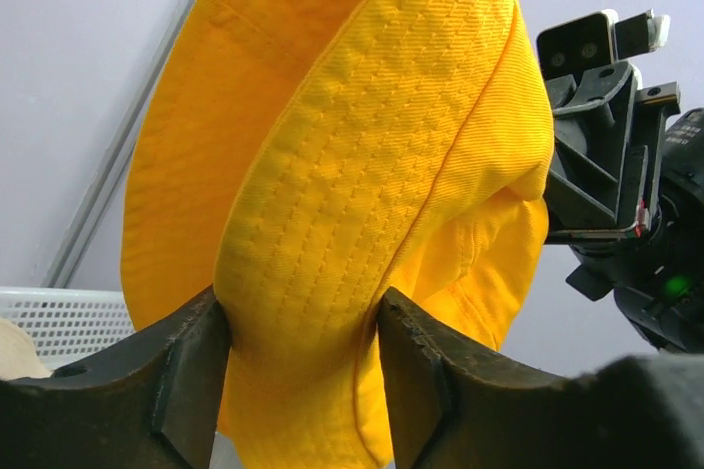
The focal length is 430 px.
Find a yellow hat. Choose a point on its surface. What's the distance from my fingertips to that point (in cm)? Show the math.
Where the fingertips would meet: at (301, 294), depth ≈ 14.9 cm
Yellow hat: at (342, 160), depth ≈ 11.2 cm
Ahead = object depth - fingertip depth = 11.2 - 14.9 = -3.7 cm
Right of the fingertips ≈ 1.1 cm
Down from the fingertips ≈ -3.9 cm
Straight-line distance = √(ahead² + right² + down²) = √((-3.7)² + 1.1² + (-3.9)²) = 5.5 cm
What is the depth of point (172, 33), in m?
0.63
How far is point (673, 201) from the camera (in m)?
0.28
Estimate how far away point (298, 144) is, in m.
0.11
